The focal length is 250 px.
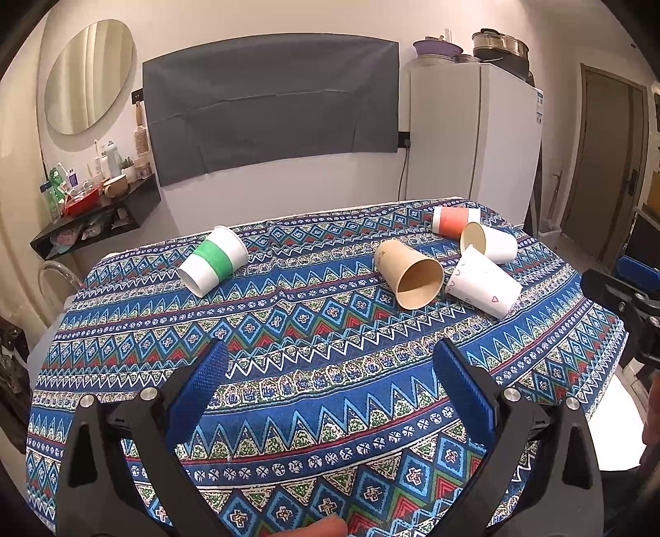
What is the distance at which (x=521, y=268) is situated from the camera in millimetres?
372

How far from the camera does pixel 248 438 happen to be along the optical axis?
0.177 meters

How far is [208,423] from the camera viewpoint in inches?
7.23

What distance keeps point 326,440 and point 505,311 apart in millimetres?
248

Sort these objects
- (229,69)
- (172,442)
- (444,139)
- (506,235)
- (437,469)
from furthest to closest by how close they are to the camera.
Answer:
(444,139), (229,69), (506,235), (437,469), (172,442)

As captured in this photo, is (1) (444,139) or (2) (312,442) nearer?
(2) (312,442)

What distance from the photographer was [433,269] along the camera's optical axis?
11.91 inches

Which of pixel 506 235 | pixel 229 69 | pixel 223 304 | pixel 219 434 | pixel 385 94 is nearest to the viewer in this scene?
pixel 219 434

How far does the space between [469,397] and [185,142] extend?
119.0 cm

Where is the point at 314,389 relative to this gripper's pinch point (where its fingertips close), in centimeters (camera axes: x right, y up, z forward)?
(-1.4, -7.9, 9.1)

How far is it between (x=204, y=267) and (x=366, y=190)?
1096mm

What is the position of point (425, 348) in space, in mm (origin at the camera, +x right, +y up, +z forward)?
(106, -86, 256)

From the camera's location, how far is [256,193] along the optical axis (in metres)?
1.105

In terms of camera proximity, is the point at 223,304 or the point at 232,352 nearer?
the point at 232,352

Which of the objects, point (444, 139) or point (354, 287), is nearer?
point (354, 287)

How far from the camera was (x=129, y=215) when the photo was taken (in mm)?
680

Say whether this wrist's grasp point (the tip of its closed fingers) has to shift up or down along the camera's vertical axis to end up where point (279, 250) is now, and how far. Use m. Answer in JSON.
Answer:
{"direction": "up", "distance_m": 0.066}

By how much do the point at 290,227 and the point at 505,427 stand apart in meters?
0.475

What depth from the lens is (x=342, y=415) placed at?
0.199 m

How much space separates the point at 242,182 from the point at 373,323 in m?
0.994

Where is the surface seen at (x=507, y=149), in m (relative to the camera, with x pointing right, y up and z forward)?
(0.722, 0.488, 0.752)

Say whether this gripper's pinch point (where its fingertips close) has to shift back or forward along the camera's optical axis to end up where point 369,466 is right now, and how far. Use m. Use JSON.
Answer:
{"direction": "forward", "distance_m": 0.027}

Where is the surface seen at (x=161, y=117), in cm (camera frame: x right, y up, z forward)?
(-71.5, 64.9, 75.2)

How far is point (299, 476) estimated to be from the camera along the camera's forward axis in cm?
15.2

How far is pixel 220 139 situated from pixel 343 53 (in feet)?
2.227

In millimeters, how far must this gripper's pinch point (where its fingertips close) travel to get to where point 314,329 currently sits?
158

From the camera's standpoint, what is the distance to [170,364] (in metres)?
0.233
